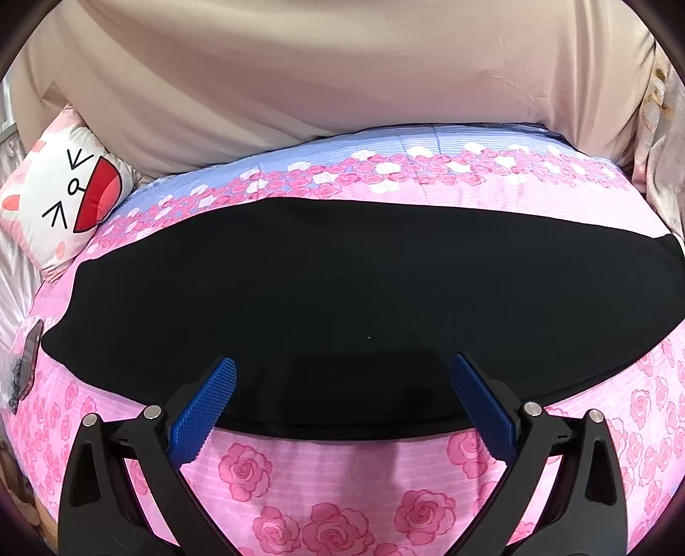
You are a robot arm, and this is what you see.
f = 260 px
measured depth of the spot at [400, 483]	108 millimeters
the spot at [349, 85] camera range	314 millimeters
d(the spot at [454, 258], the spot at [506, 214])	91 millimeters
